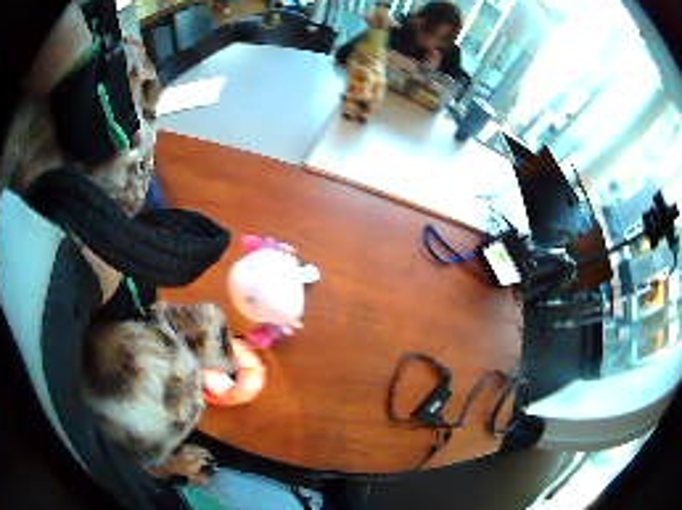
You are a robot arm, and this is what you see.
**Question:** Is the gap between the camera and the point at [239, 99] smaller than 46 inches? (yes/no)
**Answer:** yes

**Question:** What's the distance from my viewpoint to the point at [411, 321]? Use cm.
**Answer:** It's about 40.0 centimeters away.

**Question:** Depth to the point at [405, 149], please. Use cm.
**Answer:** That's 53.4 centimeters.

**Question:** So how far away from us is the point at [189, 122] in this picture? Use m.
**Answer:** It's roughly 0.449 meters from the lens.

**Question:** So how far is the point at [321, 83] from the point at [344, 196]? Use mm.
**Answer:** Somewhere around 549 millimeters.

